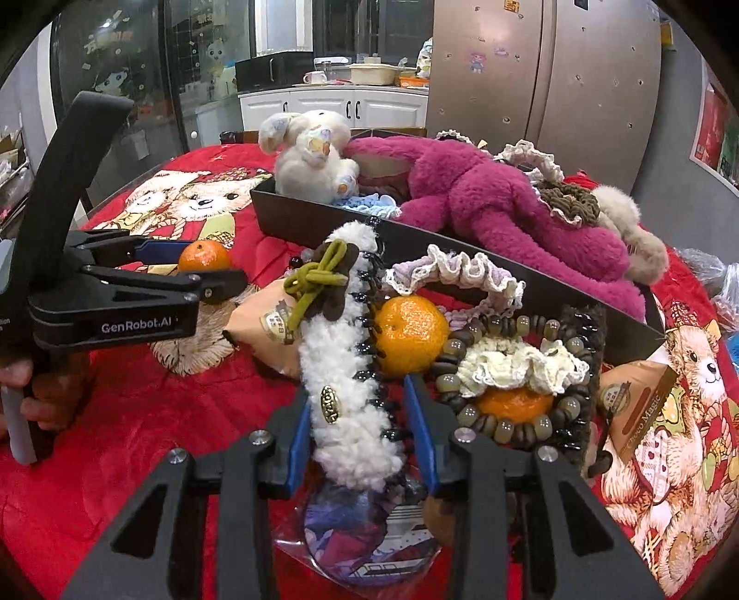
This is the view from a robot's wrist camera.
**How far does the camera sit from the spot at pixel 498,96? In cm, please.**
71.8 cm

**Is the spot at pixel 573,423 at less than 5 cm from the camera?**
No

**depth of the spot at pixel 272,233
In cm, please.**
21.3 cm

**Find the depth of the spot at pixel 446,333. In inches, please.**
4.8 in

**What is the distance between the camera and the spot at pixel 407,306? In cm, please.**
12.8 cm

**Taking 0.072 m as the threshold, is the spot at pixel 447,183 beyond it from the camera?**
Yes

